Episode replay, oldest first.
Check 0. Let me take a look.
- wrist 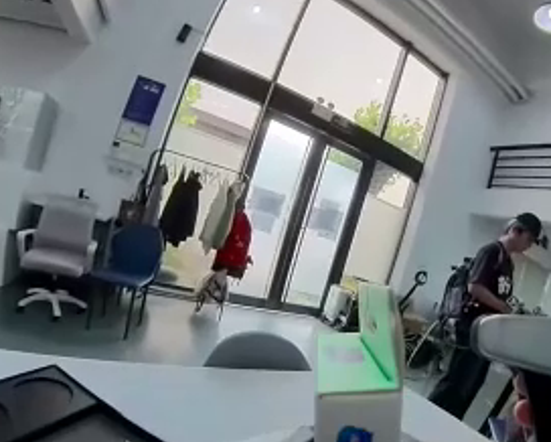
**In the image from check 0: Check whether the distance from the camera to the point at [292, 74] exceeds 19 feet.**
no

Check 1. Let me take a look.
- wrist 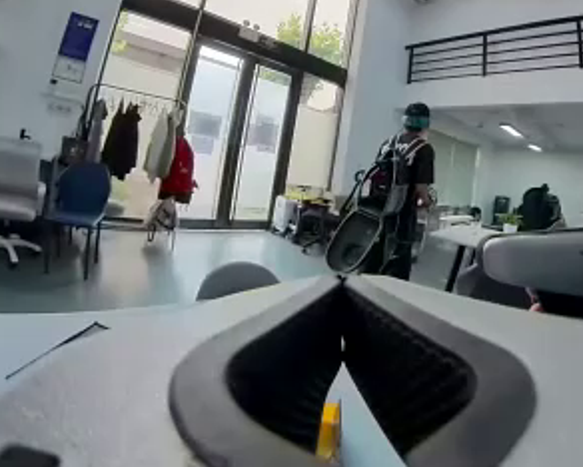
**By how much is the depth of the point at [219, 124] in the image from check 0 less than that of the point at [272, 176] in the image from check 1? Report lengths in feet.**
2.7 feet

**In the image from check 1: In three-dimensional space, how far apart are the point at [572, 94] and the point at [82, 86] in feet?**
19.9 feet

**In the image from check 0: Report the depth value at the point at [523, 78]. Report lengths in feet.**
14.3 feet

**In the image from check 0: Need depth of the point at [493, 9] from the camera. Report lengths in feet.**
12.7 feet

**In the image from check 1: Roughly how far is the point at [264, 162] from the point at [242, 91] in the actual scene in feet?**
3.5 feet

